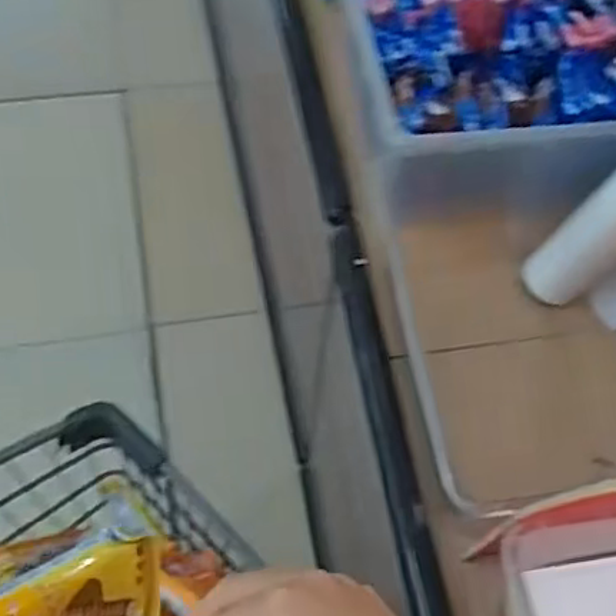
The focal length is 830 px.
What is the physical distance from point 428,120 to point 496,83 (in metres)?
0.098

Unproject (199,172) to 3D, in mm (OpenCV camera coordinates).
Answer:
(-225, -280, 1741)

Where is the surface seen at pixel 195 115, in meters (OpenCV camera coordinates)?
(-0.244, -0.416, 1.825)

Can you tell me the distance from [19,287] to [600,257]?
1.192 metres

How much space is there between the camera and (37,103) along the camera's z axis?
5.963ft

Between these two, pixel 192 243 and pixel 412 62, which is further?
pixel 192 243

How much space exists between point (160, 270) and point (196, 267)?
2.73 inches

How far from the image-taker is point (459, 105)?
757 mm

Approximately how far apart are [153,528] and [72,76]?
1518 mm

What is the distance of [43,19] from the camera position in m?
2.140

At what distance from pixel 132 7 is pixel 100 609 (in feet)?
6.522

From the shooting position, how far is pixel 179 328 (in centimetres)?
156.3

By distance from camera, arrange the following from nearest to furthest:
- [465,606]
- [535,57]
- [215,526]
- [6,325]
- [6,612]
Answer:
1. [6,612]
2. [465,606]
3. [215,526]
4. [535,57]
5. [6,325]

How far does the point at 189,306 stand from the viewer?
1.583 metres

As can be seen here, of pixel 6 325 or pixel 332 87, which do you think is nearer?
pixel 332 87

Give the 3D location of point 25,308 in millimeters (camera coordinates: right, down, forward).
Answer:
(-530, 1, 1559)

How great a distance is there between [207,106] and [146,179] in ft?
0.796

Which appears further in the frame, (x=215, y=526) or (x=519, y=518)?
(x=215, y=526)

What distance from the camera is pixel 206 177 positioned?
1736 millimetres

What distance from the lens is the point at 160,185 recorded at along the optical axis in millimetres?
1716

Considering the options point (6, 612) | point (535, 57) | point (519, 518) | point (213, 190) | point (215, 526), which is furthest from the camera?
point (213, 190)

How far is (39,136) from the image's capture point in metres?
1.785

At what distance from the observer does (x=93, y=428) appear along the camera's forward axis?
2.417 ft
